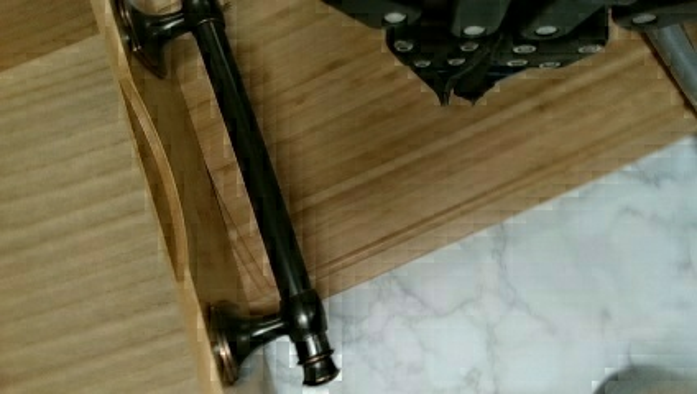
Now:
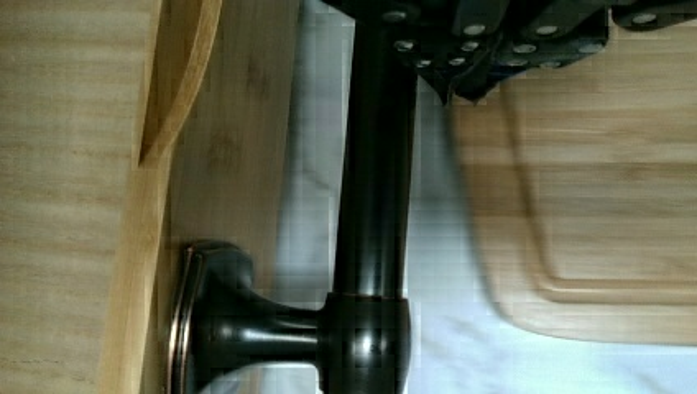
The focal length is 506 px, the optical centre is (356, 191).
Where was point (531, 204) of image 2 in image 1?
[251, 255]
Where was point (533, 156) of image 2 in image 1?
[243, 231]
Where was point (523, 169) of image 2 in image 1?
[241, 240]
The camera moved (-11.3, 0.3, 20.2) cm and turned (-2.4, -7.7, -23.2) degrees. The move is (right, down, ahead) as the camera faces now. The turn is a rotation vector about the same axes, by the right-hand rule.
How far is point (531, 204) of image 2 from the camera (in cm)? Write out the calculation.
In image 1: (251, 255)
Lens distortion: small
With the camera's turn undone = (251, 255) rotated by (2.4, 7.7, 23.2) degrees = (307, 201)
Disparity in x = 307 - 531 = -224 px
Pixels from centre = 307 - 356 = -49 px
Depth = (focal length · move right - pixels from centre · move ahead) / disparity = (506 · (-11.3) - (-49) · 20.2) / (-224) = (-5717.8 - (-989.8)) / (-224) = -4728 / (-224) = 21.1 cm
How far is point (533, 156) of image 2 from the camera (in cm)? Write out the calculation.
In image 1: (243, 231)
Lens distortion: small
With the camera's turn undone = (243, 231) rotated by (2.4, 7.7, 23.2) degrees = (309, 176)
Disparity in x = 309 - 533 = -224 px
Pixels from centre = 309 - 356 = -47 px
Depth = (focal length · move right - pixels from centre · move ahead) / disparity = (506 · (-11.3) - (-47) · 20.2) / (-224) = (-5717.8 - (-949.4)) / (-224) = -4768.4 / (-224) = 21.3 cm
